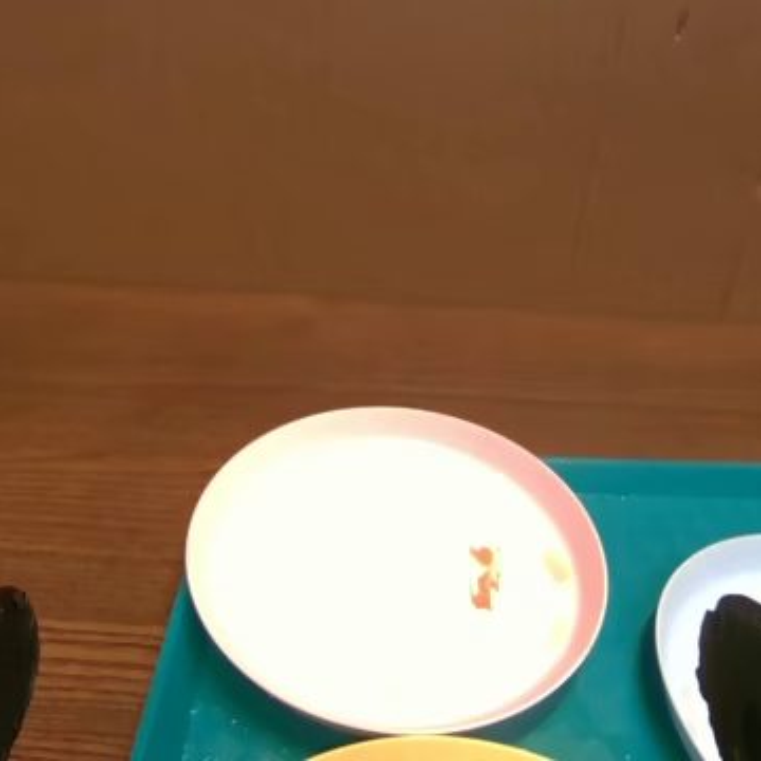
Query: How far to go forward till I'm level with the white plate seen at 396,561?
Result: 7.3 in
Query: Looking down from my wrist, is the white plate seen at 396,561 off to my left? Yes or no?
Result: no
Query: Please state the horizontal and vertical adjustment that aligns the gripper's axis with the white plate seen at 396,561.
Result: 0.5 in right / 5.8 in down
